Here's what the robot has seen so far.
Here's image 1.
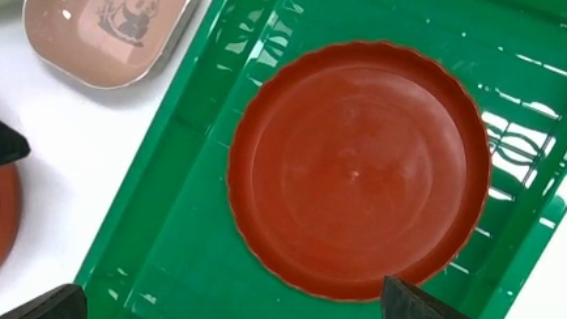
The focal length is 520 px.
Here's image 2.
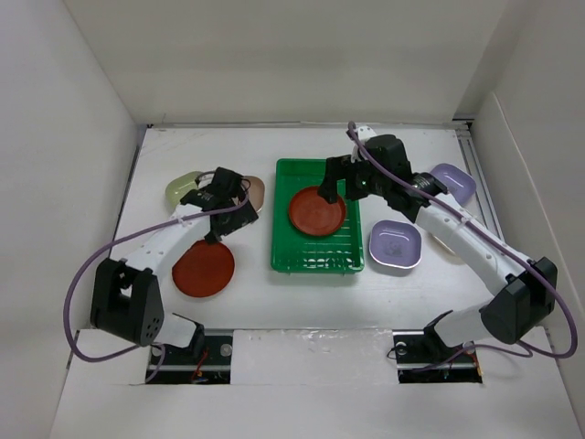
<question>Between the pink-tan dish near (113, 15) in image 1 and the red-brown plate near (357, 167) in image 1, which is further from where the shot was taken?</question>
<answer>the pink-tan dish</answer>
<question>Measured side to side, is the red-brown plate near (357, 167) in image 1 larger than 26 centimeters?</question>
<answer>nope</answer>
